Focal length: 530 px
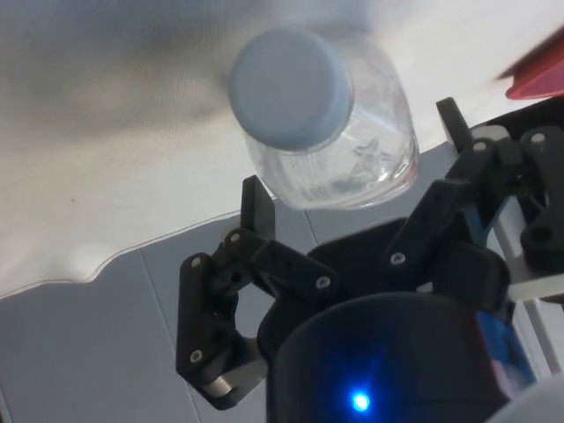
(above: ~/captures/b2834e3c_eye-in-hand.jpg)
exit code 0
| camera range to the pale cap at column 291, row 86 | 142mm. |
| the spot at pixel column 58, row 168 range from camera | 247mm. |
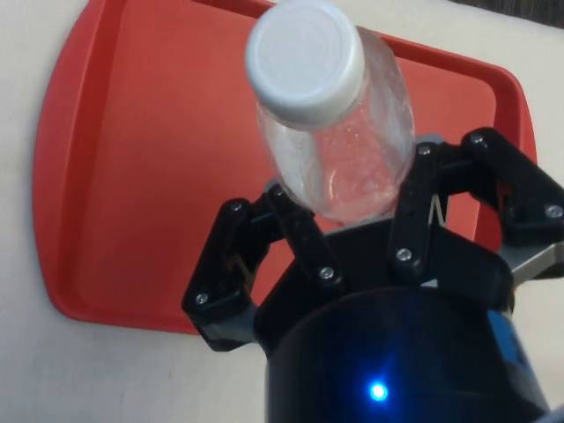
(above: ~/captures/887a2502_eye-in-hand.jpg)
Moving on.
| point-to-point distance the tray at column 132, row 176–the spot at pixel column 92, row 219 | 44mm. |
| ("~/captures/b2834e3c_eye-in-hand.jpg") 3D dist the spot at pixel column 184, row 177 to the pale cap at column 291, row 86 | 233mm. |
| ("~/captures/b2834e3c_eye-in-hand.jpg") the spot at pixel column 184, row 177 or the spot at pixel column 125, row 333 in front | The spot at pixel column 184, row 177. |
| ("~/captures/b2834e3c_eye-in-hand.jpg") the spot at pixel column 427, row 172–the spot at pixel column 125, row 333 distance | 816mm. |
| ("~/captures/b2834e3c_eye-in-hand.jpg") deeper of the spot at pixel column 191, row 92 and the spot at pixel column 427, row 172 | The spot at pixel column 427, row 172. |
